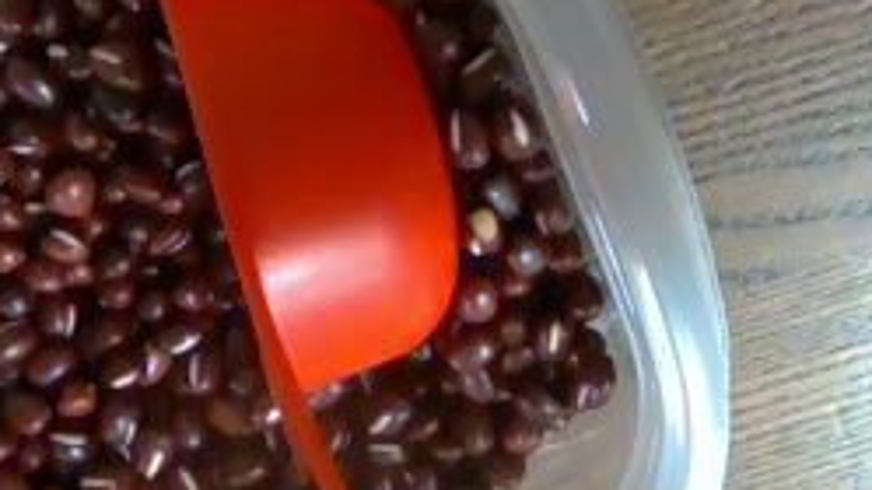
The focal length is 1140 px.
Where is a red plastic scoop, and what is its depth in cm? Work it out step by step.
Pixel: (309, 106)
Endpoints: (265, 354), (447, 304)
Size in the image = √((447 - 265)² + (354 - 304)²) = 189 px
Actual size ≈ 2.5 cm
Distance from the camera = focal length × actual size / size in the image = 1140 × 2.5 / 189 = 15.1 cm
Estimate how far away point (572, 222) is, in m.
0.154
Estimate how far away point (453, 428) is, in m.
0.159
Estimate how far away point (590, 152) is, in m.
0.123
